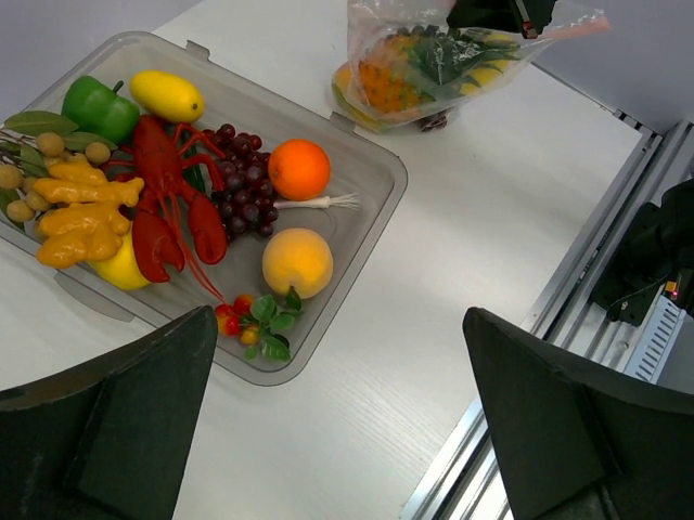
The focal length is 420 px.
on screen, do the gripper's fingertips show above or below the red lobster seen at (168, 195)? Below.
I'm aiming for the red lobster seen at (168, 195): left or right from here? Left.
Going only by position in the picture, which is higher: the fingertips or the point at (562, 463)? The fingertips.
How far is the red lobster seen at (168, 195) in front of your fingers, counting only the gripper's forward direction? 27.2 centimetres.
